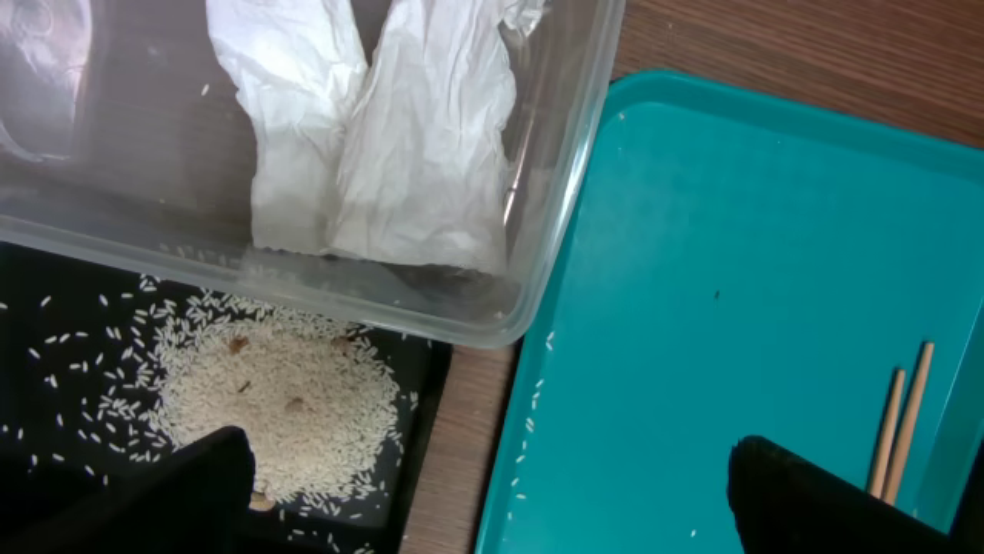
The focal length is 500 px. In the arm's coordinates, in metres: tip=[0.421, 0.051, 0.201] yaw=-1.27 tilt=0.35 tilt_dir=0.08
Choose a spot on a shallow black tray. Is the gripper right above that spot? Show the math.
Shallow black tray: pixel (39, 274)
Going straight down, the gripper lands at: (470, 334)
Error right in the image ≈ -0.239 m
Error up in the image ≈ 0.013 m
Image right, in the arm's axes = (cos(yaw), sin(yaw)) = (cos(-1.27), sin(-1.27)) = (0.296, -0.955)
Image up, in the arm's axes = (-sin(yaw), cos(yaw)) = (0.955, 0.296)
Move = error right × image right + error up × image up = -0.239 × (0.296, -0.955) + 0.013 × (0.955, 0.296) = (-0.058, 0.232) m
Target = tip + move = (0.421, 0.051) + (-0.058, 0.232) = (0.363, 0.283) m
Distance to move = √((-0.058)² + 0.232²) = 0.239 m
Lined up (within 0.02 m)? 0.239 ≥ 0.02, so no
